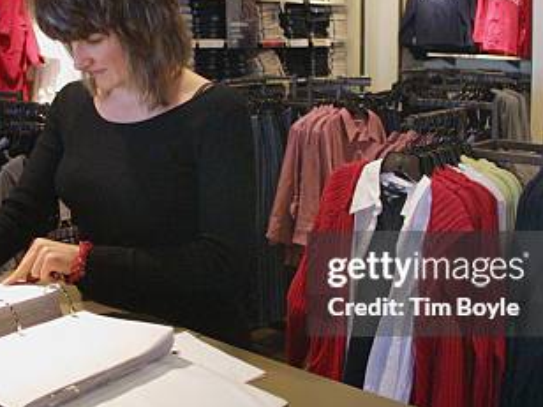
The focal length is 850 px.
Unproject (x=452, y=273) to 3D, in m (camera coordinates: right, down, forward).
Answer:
(0.50, 0.19, 2.44)

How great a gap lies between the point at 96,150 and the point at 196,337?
55 cm

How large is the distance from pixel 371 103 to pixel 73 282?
2.68 meters

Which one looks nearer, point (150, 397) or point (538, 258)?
point (150, 397)

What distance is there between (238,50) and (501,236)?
3.92m

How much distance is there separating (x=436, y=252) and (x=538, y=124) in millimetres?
5295

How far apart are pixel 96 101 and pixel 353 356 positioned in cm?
114

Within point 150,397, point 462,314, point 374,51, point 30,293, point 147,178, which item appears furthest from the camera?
point 374,51

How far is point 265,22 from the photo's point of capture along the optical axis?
20.9ft

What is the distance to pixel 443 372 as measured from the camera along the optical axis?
8.03ft

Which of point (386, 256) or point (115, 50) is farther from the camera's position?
point (386, 256)

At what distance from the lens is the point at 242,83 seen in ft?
16.1

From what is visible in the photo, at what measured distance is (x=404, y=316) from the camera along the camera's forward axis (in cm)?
248

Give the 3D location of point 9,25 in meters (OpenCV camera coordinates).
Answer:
(-1.47, -1.00, 4.64)

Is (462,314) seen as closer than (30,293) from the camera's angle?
No

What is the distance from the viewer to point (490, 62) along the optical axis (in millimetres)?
7731

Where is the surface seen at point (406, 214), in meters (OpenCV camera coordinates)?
(0.39, 0.03, 2.51)

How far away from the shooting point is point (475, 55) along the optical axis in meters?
7.64

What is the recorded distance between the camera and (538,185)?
8.57ft

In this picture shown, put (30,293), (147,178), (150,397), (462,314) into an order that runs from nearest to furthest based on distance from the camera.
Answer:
(150,397) → (30,293) → (147,178) → (462,314)

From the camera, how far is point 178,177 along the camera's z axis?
1.79 metres

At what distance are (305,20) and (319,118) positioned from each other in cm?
327

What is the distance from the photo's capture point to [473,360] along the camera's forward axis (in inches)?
98.1
